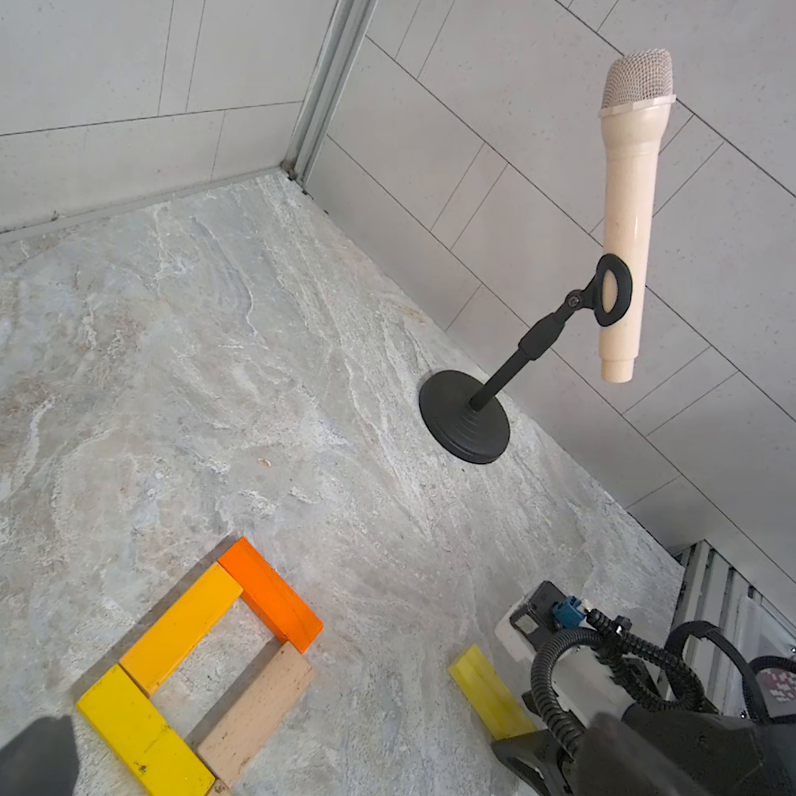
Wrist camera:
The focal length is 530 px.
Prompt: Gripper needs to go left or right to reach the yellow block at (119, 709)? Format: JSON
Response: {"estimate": "left"}

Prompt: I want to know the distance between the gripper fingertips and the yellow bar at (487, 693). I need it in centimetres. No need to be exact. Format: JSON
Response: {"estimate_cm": 38}

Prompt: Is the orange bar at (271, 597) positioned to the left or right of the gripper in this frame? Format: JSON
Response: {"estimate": "left"}

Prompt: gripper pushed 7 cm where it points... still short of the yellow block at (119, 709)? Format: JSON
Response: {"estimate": true}

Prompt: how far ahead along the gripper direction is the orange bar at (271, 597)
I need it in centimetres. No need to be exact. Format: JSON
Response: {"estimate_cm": 23}

